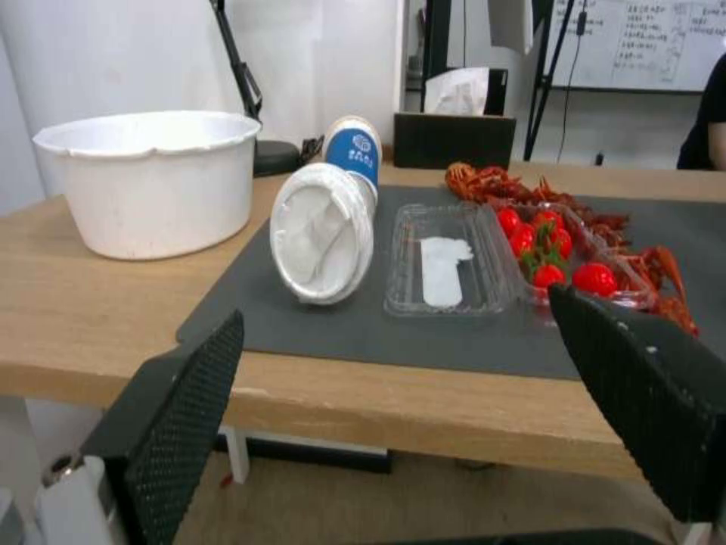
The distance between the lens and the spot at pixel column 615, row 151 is 2672 mm.
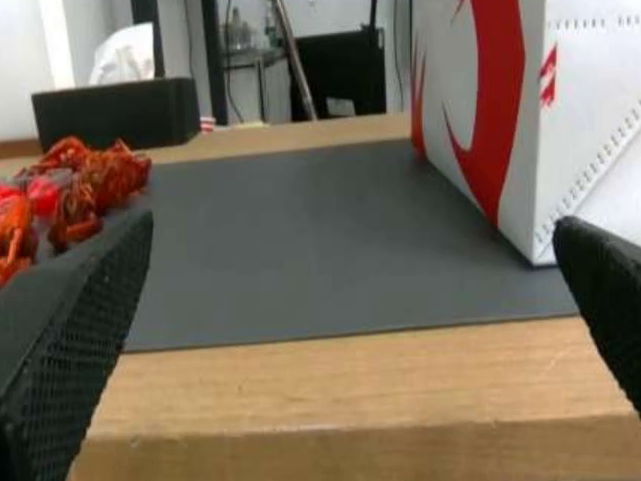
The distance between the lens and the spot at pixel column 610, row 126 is 257 mm.
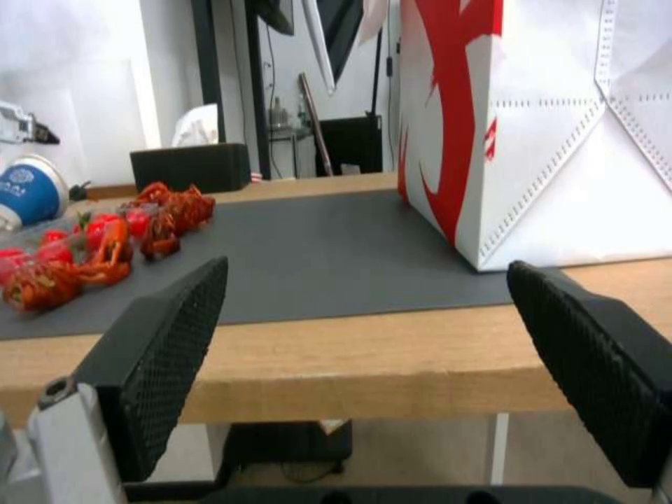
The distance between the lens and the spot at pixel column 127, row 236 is 340 mm.
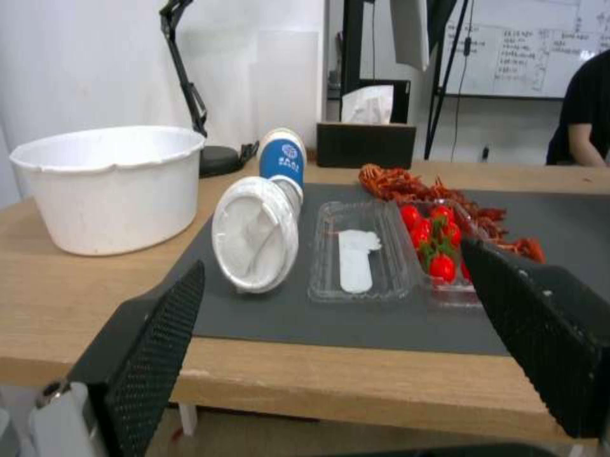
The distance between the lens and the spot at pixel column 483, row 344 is 269 mm.
